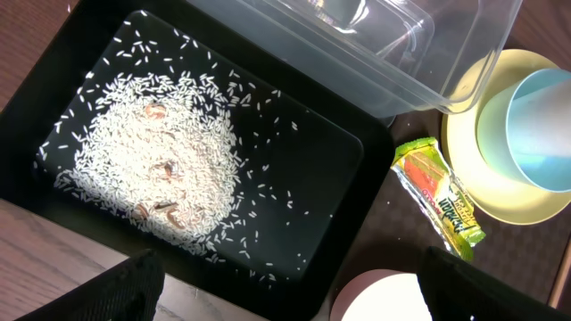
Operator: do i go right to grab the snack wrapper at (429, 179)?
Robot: Yes.
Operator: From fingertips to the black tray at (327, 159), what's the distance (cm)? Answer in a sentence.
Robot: The separation between the fingertips and the black tray at (327, 159) measures 19.3 centimetres.
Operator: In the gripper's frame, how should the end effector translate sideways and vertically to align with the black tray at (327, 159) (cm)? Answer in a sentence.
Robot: It's 3.9 centimetres to the right and 5.0 centimetres down in the gripper's frame.
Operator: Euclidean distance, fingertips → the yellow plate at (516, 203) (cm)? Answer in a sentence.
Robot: Measured from the fingertips, the yellow plate at (516, 203) is 33.7 centimetres away.
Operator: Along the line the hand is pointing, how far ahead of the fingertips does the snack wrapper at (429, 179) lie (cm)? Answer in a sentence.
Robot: Looking down the gripper's axis, the fingertips are behind the snack wrapper at (429, 179) by 18.6 centimetres.
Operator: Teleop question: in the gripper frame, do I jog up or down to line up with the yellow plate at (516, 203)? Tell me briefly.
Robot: Move down.
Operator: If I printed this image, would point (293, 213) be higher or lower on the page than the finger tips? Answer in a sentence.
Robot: In the image, point (293, 213) appears higher than the finger tips.
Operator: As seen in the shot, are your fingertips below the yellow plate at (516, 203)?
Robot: Yes.
